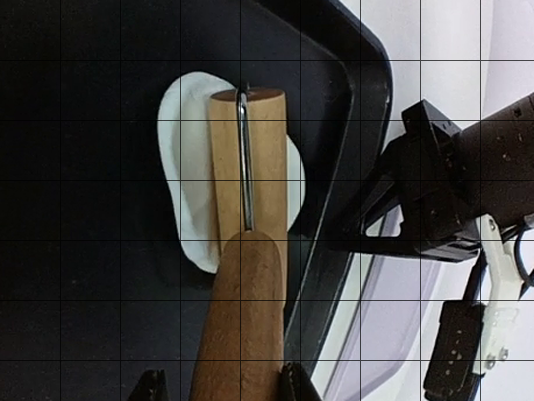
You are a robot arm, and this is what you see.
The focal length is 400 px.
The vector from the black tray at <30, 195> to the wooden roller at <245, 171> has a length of 0.08 meters.
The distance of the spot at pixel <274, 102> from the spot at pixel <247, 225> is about 0.05 meters.
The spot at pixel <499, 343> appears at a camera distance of 0.17 meters.
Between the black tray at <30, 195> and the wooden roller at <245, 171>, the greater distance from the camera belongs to the wooden roller.
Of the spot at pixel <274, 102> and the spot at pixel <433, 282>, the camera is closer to the spot at pixel <274, 102>.
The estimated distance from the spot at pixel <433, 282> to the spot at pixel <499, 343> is 0.35 meters.
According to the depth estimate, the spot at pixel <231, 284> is 0.11 meters from the camera.
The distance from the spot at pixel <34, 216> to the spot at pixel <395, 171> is 0.18 meters.
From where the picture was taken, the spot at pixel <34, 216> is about 0.12 meters away.
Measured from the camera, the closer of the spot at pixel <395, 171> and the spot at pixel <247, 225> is the spot at pixel <247, 225>.
